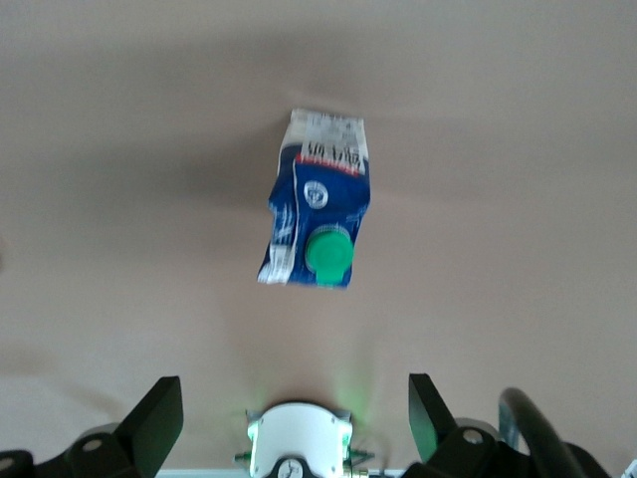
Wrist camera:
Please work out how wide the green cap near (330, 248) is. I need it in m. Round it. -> 0.03
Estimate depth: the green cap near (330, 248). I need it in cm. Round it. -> 25
